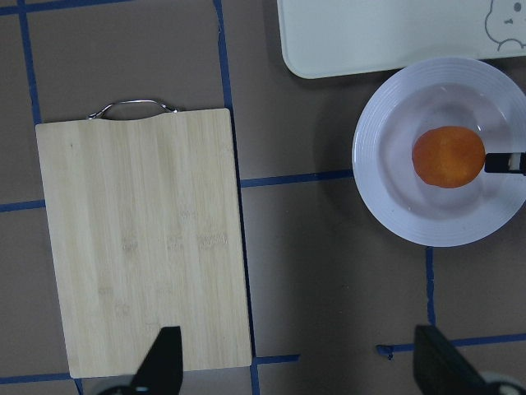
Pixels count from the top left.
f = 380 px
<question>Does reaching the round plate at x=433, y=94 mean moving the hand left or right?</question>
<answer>right</answer>
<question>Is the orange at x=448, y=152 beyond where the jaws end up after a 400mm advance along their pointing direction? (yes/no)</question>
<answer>No.</answer>
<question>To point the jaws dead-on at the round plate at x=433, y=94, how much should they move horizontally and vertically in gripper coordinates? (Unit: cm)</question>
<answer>right 19, up 15</answer>
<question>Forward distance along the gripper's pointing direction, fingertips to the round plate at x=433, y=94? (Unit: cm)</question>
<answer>31</answer>
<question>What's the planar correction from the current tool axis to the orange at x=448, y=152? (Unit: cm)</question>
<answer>right 18, up 8</answer>
